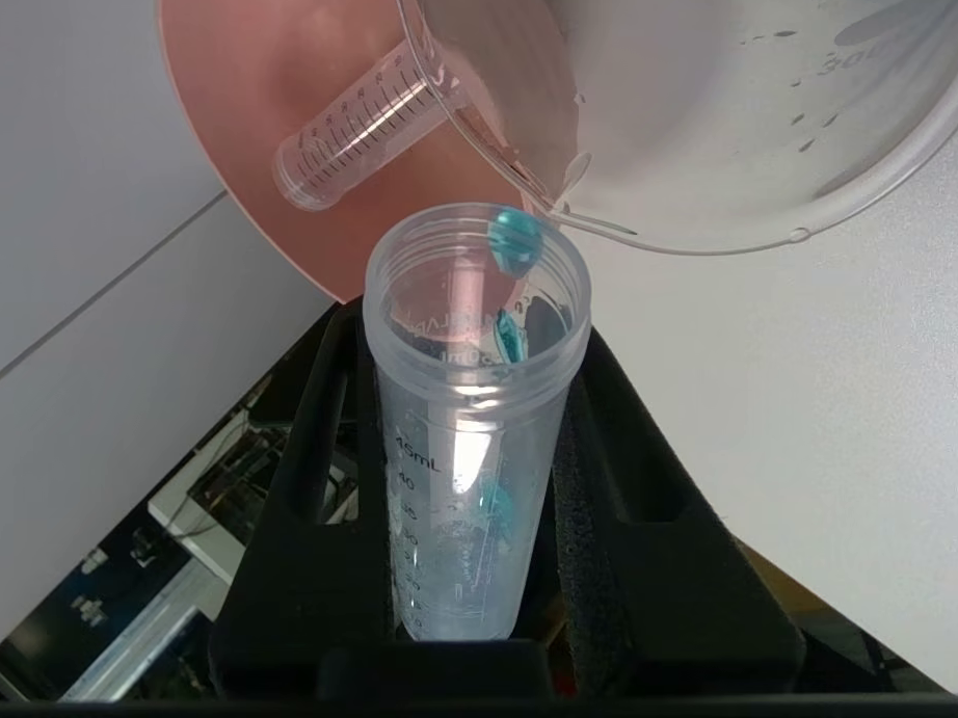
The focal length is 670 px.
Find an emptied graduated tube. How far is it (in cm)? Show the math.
Pixel: (387, 111)
Edges: (332, 102), (382, 166)
Apparent size = √((382 − 332)² + (166 − 102)²) = 81 px
True size ≈ 2.8 cm
Distance from the camera = focal length × true size ÷ apparent size = 670 × 2.8 ÷ 81 = 23.2 cm
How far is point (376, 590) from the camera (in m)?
0.071
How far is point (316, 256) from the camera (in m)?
0.278
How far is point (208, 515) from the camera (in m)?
2.543
